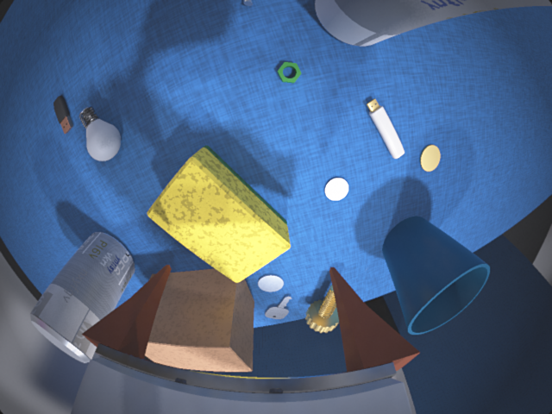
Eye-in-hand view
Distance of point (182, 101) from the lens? 4.8 inches
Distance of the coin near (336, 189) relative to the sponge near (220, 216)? 3.5 inches
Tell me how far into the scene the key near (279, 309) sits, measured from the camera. 8.9 inches
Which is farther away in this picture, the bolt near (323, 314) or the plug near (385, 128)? The bolt
